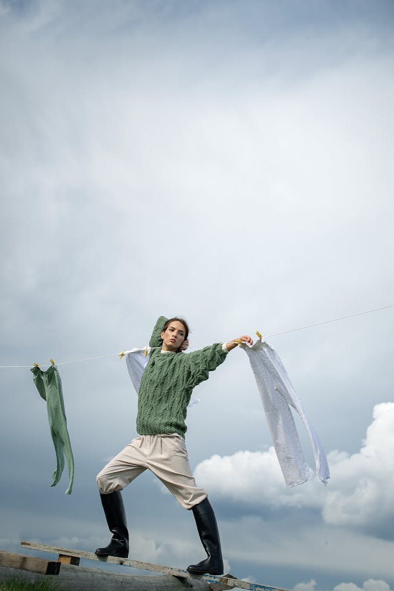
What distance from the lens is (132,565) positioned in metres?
5.74

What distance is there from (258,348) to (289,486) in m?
1.48

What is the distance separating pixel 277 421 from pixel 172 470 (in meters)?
1.36

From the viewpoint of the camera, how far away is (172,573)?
5.82m

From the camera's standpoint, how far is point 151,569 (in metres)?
5.74

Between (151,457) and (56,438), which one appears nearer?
(151,457)

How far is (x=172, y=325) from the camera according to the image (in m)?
6.74

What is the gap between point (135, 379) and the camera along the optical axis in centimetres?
773

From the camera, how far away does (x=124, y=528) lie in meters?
6.24

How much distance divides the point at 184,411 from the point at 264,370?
97 cm

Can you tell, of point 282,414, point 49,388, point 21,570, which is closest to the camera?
point 21,570

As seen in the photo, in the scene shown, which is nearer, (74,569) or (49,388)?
(74,569)

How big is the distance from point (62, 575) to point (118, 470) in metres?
1.10

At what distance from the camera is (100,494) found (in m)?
6.19

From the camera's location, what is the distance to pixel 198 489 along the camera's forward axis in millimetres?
5819

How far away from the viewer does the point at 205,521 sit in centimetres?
575

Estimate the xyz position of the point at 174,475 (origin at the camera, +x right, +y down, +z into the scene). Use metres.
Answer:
(-0.22, 1.74, 5.82)

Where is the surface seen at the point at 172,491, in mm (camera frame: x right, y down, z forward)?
(-242, 1915, 5893)

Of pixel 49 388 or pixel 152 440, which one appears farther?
pixel 49 388

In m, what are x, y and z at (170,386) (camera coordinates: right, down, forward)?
(-0.27, 0.95, 6.27)

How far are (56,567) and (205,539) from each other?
4.78 ft

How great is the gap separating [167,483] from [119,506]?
0.70m

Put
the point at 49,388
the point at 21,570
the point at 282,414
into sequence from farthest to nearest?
the point at 49,388, the point at 282,414, the point at 21,570
